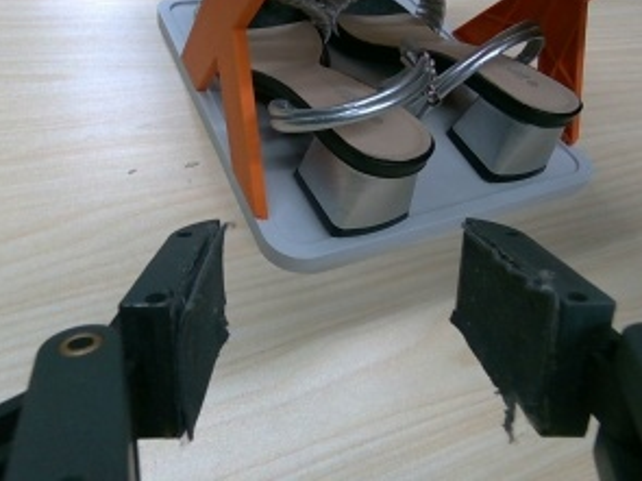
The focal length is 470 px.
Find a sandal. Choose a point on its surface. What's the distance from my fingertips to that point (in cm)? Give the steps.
Where the fingertips would meet: at (344, 252), depth ≈ 11.4 cm
Sandal: at (371, 149), depth ≈ 21.3 cm
Ahead = object depth − fingertip depth = 21.3 − 11.4 = 9.9 cm
Right of the fingertips ≈ 2.0 cm
Down from the fingertips ≈ -4.0 cm
Distance = √(ahead² + right² + down²) = √(9.9² + 2.0² + (-4.0)²) = 10.9 cm
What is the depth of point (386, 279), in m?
0.248
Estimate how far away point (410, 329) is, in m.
0.232
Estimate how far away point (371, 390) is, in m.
0.209
